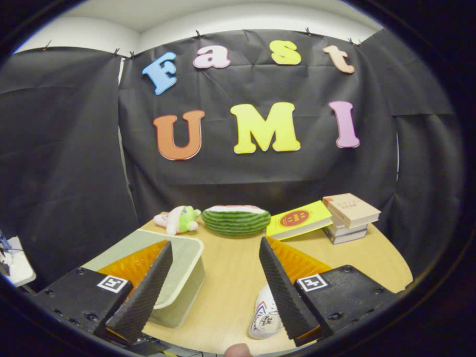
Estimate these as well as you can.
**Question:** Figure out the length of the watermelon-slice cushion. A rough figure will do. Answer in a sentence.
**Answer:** I make the watermelon-slice cushion about 28 centimetres.

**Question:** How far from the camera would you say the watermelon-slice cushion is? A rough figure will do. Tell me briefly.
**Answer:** Looks like 62 centimetres.

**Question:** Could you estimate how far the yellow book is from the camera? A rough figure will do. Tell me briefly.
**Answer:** Close to 59 centimetres.

